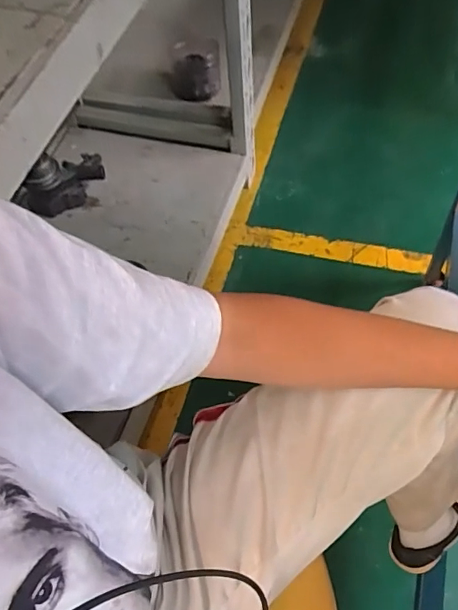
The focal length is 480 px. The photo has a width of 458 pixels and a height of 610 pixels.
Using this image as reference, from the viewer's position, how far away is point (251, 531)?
1.397 feet

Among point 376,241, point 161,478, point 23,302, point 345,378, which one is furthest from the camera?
point 376,241

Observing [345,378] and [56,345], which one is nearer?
[56,345]

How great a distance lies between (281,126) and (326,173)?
0.264 m

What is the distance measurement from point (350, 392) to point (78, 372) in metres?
0.236

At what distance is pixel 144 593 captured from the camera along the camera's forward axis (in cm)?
35.1

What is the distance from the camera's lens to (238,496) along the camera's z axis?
0.435 m

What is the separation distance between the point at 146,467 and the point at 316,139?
5.183 ft

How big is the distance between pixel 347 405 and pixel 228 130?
1350 mm

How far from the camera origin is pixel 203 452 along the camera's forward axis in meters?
0.465

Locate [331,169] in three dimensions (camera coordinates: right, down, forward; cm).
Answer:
(33.7, -38.6, 176.9)

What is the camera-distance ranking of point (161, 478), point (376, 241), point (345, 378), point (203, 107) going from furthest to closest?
point (203, 107)
point (376, 241)
point (161, 478)
point (345, 378)

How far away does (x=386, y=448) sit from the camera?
0.419 m

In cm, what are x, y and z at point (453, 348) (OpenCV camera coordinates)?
(17.5, 3.9, 37.7)

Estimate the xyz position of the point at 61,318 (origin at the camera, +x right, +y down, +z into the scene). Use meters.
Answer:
(-0.090, 0.014, 0.277)

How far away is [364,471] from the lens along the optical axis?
422 mm

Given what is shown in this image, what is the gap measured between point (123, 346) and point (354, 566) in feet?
2.987

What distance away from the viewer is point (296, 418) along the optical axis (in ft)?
1.411

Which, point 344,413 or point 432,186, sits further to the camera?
point 432,186

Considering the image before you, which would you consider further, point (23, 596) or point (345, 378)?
point (345, 378)

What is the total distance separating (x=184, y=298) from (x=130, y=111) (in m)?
1.507

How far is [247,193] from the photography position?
1.687 metres

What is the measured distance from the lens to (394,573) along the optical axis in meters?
0.896
